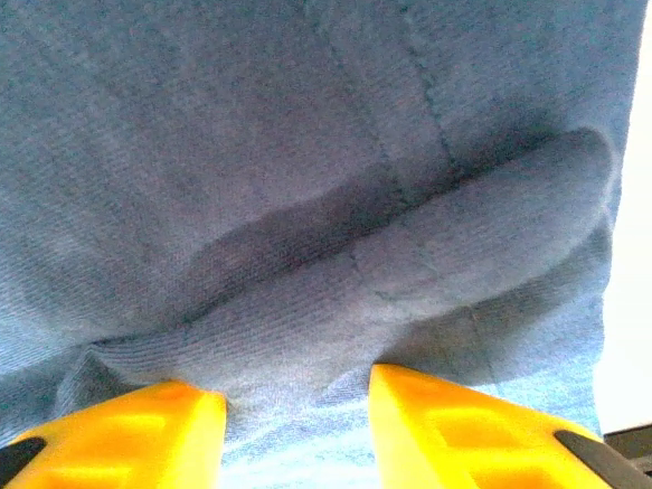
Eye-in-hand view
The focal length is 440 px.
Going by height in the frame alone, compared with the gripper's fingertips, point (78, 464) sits lower.
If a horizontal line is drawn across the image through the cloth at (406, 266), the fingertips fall below it.
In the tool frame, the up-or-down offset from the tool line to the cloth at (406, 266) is 1.5 in up.
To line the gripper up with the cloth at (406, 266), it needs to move 0.6 in to the right.
